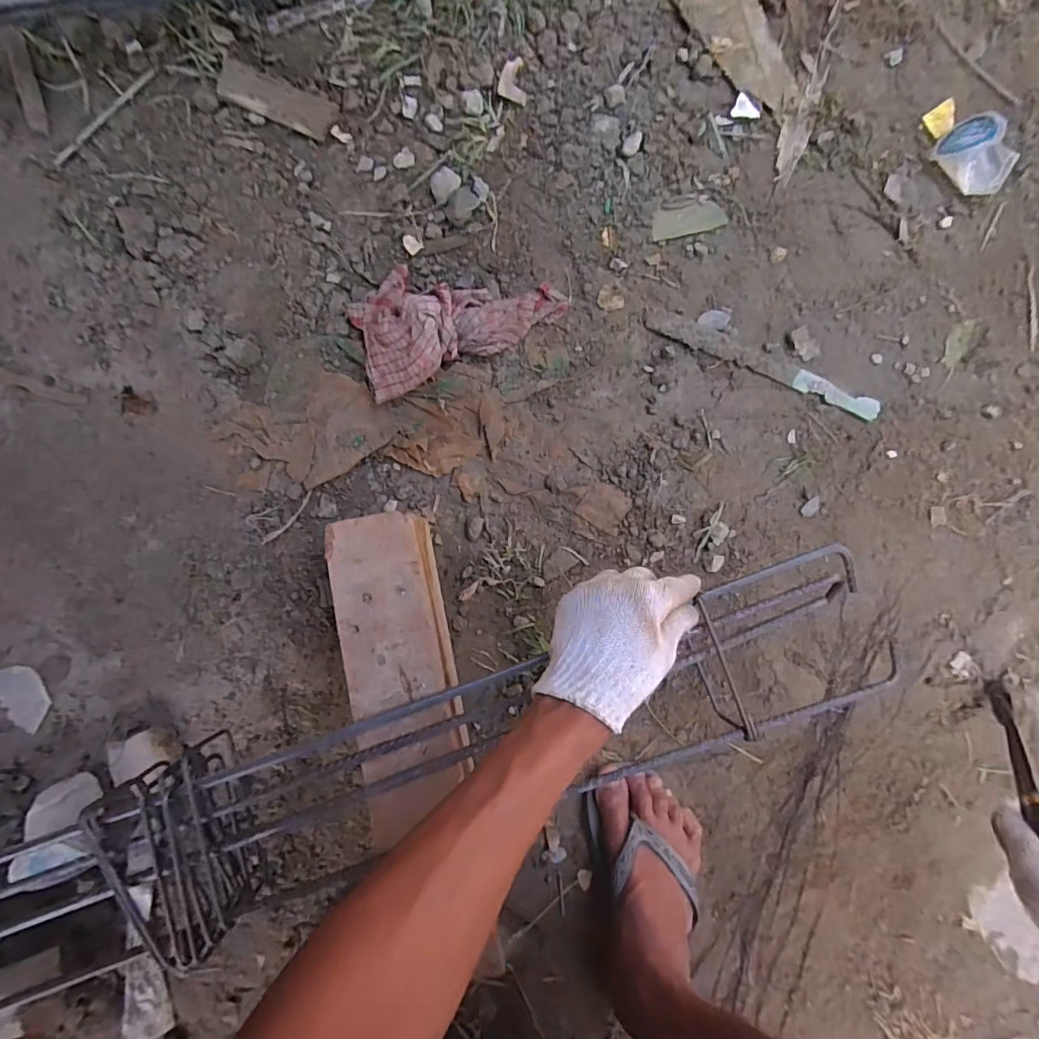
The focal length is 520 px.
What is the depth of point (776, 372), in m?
0.641
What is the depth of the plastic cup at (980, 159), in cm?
65.6
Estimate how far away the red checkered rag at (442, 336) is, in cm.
60.4
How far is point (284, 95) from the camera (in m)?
0.630
